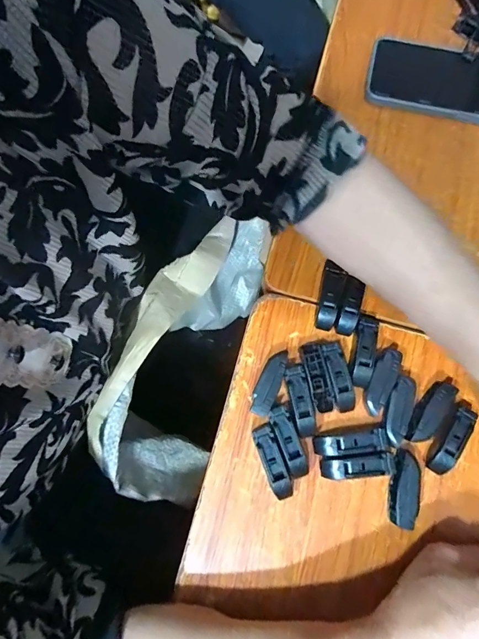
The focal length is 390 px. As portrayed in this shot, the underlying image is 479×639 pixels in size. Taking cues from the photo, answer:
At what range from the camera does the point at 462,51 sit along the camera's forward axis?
0.402 metres

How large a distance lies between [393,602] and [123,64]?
1.098ft

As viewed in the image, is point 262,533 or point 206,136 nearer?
point 206,136

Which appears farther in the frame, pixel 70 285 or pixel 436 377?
pixel 436 377

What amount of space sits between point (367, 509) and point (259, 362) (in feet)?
0.462

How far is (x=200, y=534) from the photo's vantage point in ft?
0.965

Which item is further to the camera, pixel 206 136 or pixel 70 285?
pixel 70 285

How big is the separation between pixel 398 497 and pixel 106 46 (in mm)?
332

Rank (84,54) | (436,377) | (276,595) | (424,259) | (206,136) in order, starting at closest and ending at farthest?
(84,54) → (206,136) → (424,259) → (276,595) → (436,377)

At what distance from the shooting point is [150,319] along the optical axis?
360 millimetres

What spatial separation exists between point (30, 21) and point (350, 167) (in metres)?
0.182

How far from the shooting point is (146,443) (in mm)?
407

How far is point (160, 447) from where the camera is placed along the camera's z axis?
412mm

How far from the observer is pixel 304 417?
30.0 cm

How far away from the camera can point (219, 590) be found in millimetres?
288

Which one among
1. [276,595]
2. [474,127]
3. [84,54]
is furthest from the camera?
[474,127]

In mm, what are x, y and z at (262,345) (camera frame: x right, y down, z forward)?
(20, 22, 330)

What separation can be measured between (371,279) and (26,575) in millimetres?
333

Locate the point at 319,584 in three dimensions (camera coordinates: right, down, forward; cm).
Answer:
(6.0, 19.8, 28.9)

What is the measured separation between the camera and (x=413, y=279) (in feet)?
0.860

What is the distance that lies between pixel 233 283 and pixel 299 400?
0.788ft

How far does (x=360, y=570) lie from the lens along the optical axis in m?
0.291

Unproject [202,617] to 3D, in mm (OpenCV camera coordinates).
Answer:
(-26, 204, 265)
